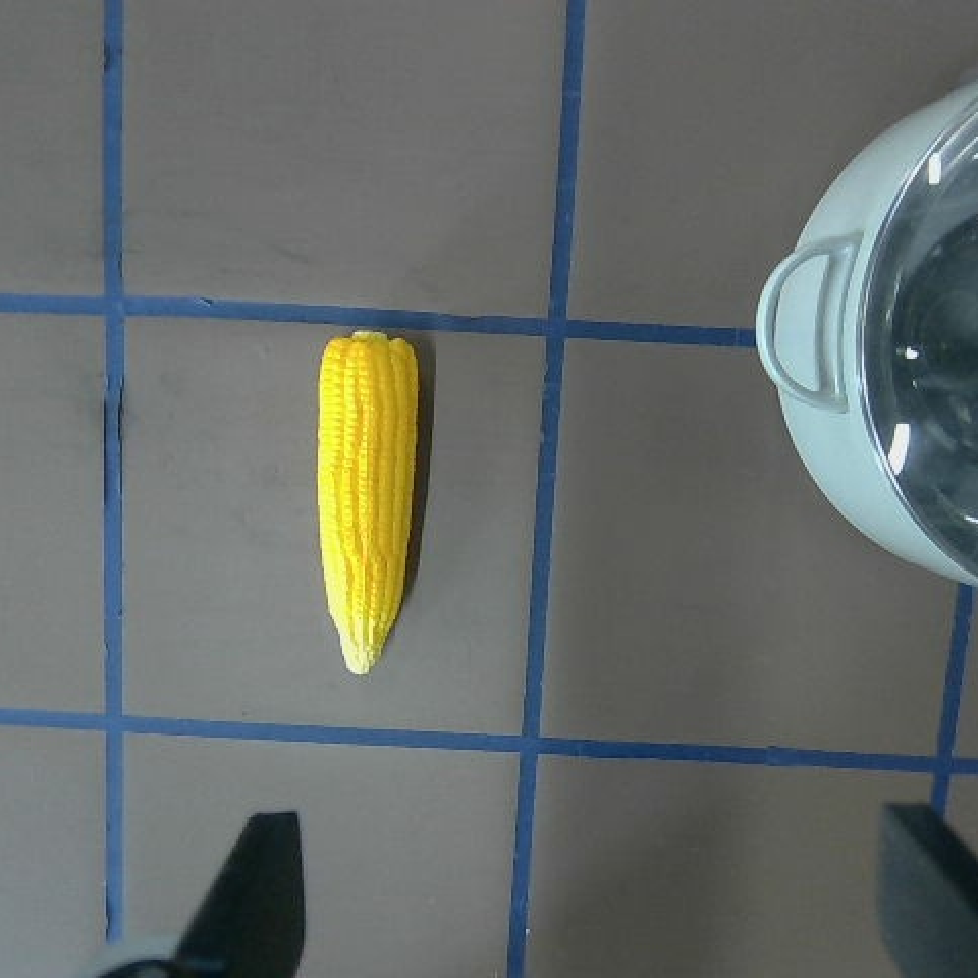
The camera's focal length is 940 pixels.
Distance from the fingertips to the corn at pixel (x=365, y=496): 13 inches.
